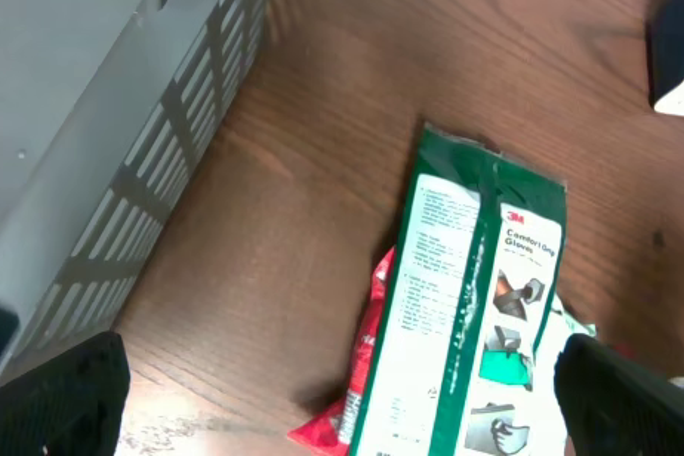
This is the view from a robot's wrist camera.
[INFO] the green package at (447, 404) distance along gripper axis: 16 centimetres
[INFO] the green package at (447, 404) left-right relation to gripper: Right
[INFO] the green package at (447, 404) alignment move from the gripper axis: Right 8 centimetres and down 21 centimetres
